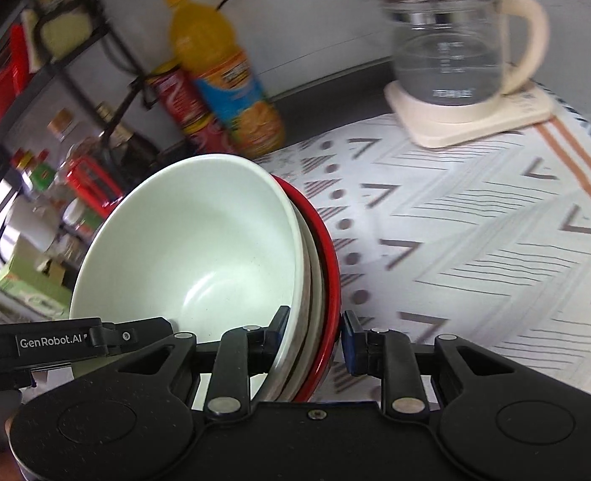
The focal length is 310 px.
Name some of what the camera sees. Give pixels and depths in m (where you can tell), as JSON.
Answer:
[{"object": "green bowl", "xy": [194, 248], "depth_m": 0.185}, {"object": "orange juice bottle", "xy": [223, 75], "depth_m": 0.349}, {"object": "glass kettle", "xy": [451, 54]}, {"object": "patterned cloth", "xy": [476, 231], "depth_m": 0.272}]

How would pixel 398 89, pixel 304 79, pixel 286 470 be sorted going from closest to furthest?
1. pixel 286 470
2. pixel 398 89
3. pixel 304 79

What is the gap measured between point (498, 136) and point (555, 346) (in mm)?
259

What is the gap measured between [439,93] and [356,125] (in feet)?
0.459

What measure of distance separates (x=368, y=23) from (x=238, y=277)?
0.427 m

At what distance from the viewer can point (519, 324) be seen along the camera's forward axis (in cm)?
21.1

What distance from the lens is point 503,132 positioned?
1.036ft

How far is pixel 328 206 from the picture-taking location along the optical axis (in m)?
0.363

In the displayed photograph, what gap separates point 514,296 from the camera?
225 millimetres

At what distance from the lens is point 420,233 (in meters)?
0.296

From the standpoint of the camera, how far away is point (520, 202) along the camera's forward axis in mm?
264

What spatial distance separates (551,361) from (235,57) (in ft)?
1.546

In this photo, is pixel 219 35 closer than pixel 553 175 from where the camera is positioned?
No

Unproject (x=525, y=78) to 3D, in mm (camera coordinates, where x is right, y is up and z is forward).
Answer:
(290, 209, 280)

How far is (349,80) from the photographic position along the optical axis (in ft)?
1.456

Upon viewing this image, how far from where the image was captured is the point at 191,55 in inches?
12.82

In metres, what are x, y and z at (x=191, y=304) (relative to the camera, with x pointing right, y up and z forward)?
(-0.065, -0.040, 0.186)

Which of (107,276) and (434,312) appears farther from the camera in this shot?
(434,312)
